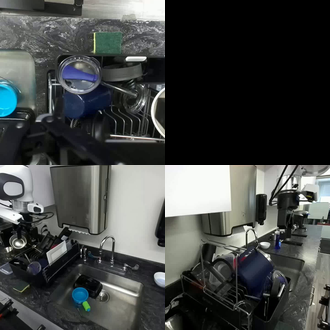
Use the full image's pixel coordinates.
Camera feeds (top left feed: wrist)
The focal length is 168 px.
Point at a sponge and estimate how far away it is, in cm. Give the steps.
Location: (107, 43)
Edge pixels: (93, 42), (121, 42)
Size in the image = 121 - 93 = 28 px
Real size ≈ 8.4 cm
Distance from the camera = focal length * real size / size in the image = 168 * 8.4 / 28 = 50.4 cm
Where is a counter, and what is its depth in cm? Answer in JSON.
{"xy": [2, 34], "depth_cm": 45.2}
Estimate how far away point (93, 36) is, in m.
0.497
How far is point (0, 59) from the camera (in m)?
0.587
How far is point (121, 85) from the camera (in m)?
0.346
